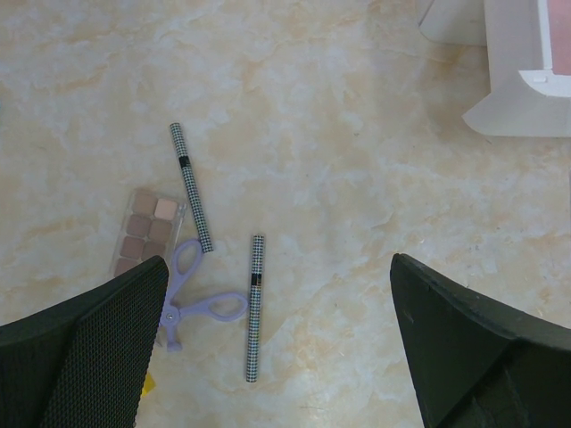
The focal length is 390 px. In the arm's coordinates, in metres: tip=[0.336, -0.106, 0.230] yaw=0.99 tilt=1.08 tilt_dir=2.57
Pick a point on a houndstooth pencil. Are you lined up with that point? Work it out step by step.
Houndstooth pencil: at (176, 129)
Where the gripper would land if lowered straight down: (282, 282)
Error right in the image ≈ -0.102 m
Error up in the image ≈ 0.145 m
Image right, in the arm's axes = (cos(yaw), sin(yaw)) = (cos(0.99), sin(0.99)) = (0.549, 0.836)
Image up, in the arm's axes = (-sin(yaw), cos(yaw)) = (-0.836, 0.549)
Move = error right * image right + error up * image up = -0.102 * (0.549, 0.836) + 0.145 * (-0.836, 0.549) = (-0.177, -0.006) m
Goal = tip + move = (0.336, -0.106) + (-0.177, -0.006) = (0.159, -0.112) m
Length of the move = sqrt((-0.177)^2 + (-0.006)^2) = 0.177 m
Lined up (within 0.02 m)? 0.177 >= 0.02, so no
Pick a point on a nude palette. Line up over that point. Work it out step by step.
Nude palette: at (154, 213)
Where the gripper would land if lowered straight down: (282, 282)
Error right in the image ≈ -0.120 m
Error up in the image ≈ 0.062 m
Image right, in the arm's axes = (cos(yaw), sin(yaw)) = (cos(0.99), sin(0.99)) = (0.549, 0.836)
Image up, in the arm's axes = (-sin(yaw), cos(yaw)) = (-0.836, 0.549)
Move = error right * image right + error up * image up = -0.120 * (0.549, 0.836) + 0.062 * (-0.836, 0.549) = (-0.118, -0.066) m
Goal = tip + move = (0.336, -0.106) + (-0.118, -0.066) = (0.218, -0.172) m
Length of the move = sqrt((-0.118)^2 + (-0.066)^2) = 0.135 m
Lined up before the move (within 0.02 m)? 0.135 >= 0.02, so no
